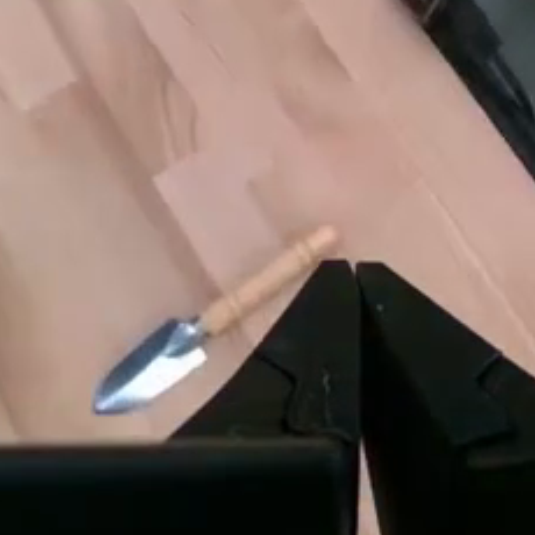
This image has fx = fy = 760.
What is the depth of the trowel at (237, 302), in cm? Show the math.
Physical size: about 17.0 cm
Endpoints: (94, 410), (334, 230)
Apparent size = sqrt((334 - 94)^2 + (410 - 230)^2) = 300 px
Depth = focal length * physical size / apparent size = 760 * 17.0 / 300 = 43.1 cm
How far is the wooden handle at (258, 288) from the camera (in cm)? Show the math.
Physical size: about 9.6 cm
Endpoints: (203, 329), (336, 231)
Apparent size = sqrt((336 - 203)^2 + (329 - 231)^2) = 165 px
Depth = focal length * physical size / apparent size = 760 * 9.6 / 165 = 44.2 cm
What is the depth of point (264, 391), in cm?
6.8
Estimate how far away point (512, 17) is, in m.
1.386
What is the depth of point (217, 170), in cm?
46.1
